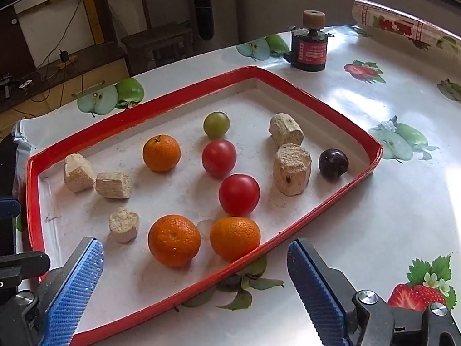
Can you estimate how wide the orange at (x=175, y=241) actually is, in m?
0.034
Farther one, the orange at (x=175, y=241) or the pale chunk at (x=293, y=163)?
pale chunk
